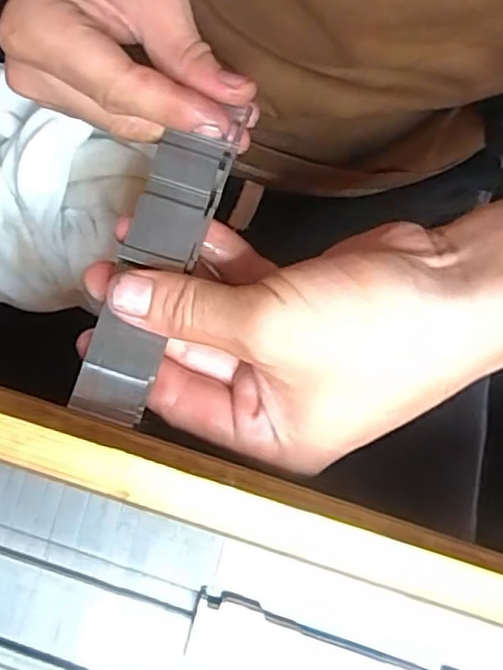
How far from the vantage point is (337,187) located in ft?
1.315

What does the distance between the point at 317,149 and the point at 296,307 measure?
0.215 meters

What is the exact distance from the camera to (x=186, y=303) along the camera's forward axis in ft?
0.752

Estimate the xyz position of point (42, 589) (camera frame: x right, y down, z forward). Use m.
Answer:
(-0.068, 0.081, 0.210)

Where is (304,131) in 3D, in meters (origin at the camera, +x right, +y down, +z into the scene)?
(0.029, -0.123, 0.393)

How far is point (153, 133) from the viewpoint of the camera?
0.878ft

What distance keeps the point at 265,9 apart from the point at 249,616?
259mm

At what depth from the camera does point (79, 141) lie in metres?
0.354

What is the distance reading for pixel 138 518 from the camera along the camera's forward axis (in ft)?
0.714

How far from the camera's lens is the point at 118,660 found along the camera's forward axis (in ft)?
0.684

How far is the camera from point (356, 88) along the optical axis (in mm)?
333

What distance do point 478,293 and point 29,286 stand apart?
0.952ft

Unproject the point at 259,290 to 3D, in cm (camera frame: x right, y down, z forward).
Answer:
(0.1, -1.6, 21.8)

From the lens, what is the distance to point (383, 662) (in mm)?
219

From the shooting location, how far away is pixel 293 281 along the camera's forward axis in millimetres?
216
